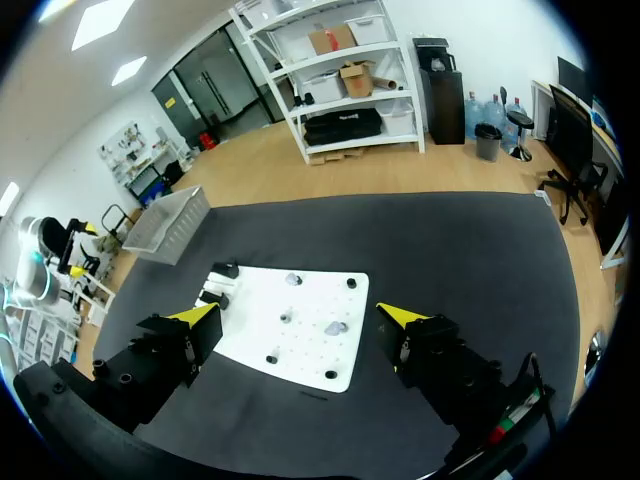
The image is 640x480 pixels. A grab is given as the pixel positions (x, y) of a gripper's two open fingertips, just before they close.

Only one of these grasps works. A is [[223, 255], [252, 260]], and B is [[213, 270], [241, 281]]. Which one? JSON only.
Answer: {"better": "B", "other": "misses"}

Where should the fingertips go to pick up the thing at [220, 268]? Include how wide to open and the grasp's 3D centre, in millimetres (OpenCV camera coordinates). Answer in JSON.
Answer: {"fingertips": [[212, 274], [244, 273]], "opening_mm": 80, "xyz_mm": [-142, 75, 364]}

